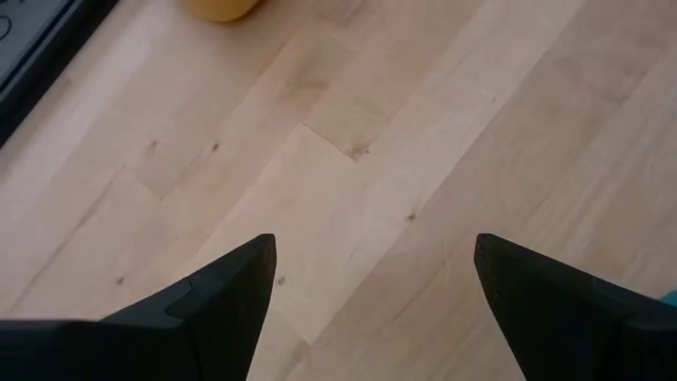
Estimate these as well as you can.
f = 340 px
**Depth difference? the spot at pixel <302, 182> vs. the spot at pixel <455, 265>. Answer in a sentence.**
The distance from the camera to the spot at pixel <302, 182> exceeds that to the spot at pixel <455, 265> by 3.0 cm.

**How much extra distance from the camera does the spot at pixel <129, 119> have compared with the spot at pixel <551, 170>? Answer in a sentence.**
Along the optical axis, the spot at pixel <129, 119> is offset behind the spot at pixel <551, 170> by 7.5 cm.

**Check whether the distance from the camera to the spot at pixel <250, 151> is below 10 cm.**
No.

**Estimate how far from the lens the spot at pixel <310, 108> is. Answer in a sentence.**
The spot at pixel <310, 108> appears at a camera distance of 22.1 cm.

